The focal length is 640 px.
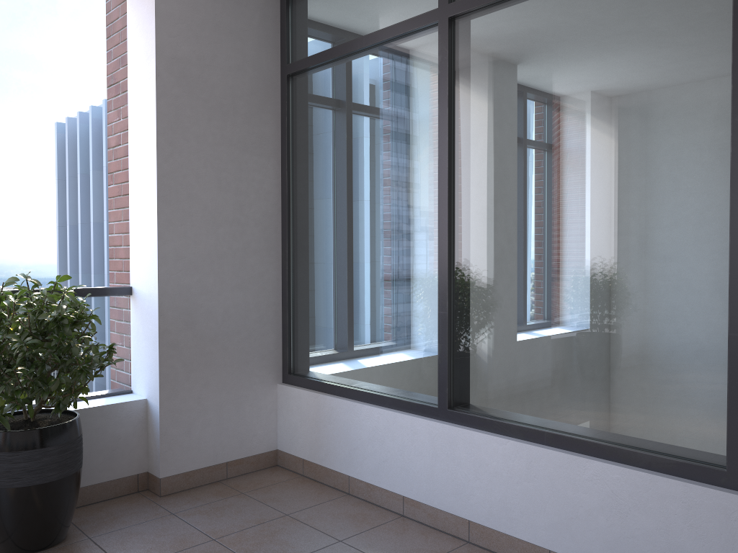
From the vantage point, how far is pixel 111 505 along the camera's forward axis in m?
3.26

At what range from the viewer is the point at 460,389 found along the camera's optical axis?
292cm

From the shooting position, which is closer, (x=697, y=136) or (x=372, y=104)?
(x=697, y=136)

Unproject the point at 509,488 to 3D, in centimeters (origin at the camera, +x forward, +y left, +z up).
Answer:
(266, -59, -88)

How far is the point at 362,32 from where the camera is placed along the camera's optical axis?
335 centimetres

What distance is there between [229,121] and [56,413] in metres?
1.78

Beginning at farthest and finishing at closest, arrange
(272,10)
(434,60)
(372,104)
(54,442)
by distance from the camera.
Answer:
1. (272,10)
2. (372,104)
3. (434,60)
4. (54,442)

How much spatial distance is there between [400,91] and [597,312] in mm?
1463

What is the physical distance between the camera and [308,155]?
3.70m

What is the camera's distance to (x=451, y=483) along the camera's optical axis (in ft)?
9.48

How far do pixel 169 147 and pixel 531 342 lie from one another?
2096mm

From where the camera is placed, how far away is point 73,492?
282cm

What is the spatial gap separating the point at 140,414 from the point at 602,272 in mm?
2470

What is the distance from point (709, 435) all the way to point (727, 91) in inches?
45.1

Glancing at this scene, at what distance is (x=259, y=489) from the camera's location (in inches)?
137

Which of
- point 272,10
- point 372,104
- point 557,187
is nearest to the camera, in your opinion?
point 557,187

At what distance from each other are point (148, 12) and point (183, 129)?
2.04 feet

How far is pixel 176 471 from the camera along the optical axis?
3.43 metres

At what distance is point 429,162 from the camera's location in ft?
9.94

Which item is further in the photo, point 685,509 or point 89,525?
point 89,525

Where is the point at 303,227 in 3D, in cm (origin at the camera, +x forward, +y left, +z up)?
(375, 39, 29)

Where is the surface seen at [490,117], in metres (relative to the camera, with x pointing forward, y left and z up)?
(2.77, -0.53, 0.69)

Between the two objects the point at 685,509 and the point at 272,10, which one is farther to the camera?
the point at 272,10
